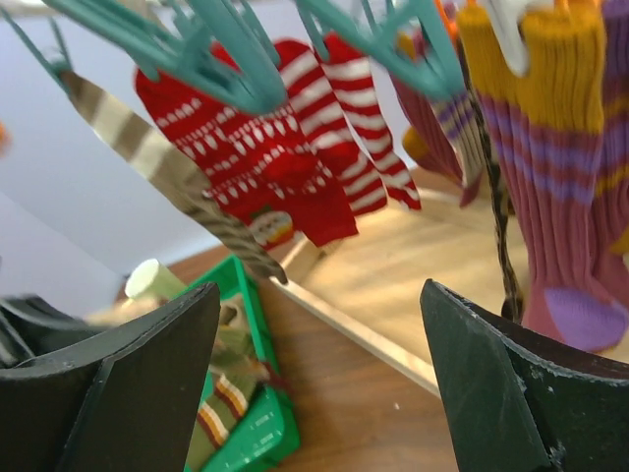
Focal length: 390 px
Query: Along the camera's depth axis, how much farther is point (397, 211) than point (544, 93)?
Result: Around 49.8 cm.
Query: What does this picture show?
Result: Colourful socks and other knitted items hang from teal clips above a wooden surface, with a green bin at the left and dark gripper fingers in the foreground.
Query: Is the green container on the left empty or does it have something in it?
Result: It has some fabric items in it.
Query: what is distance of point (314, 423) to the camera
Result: Around 48.7 cm.
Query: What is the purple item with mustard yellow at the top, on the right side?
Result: It is a knitted sock with a ribbed look.
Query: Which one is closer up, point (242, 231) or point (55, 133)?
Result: Point (242, 231).
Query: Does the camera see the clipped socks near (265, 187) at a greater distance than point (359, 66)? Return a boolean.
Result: True
